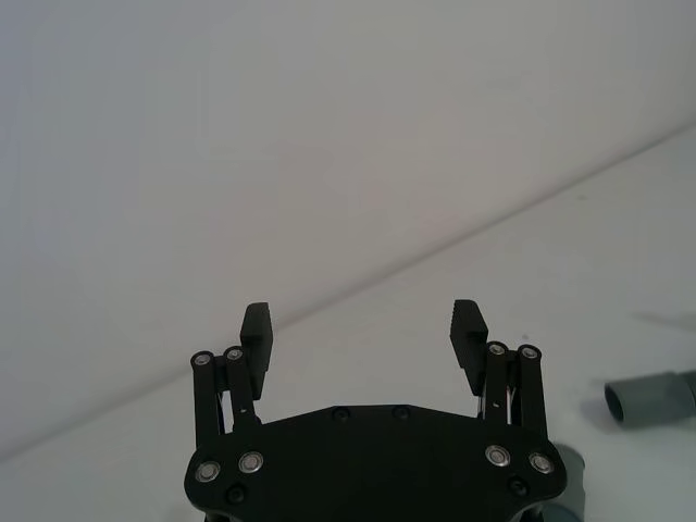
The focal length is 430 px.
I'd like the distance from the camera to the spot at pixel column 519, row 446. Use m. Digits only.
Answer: 0.097
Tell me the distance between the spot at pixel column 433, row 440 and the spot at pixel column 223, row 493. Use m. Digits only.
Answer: 0.048
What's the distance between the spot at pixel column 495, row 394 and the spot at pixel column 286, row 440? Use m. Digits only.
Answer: 0.063
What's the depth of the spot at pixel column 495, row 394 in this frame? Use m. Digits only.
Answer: 0.124
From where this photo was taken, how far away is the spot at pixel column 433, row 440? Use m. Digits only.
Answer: 0.099
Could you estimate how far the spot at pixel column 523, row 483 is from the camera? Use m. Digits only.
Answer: 0.091
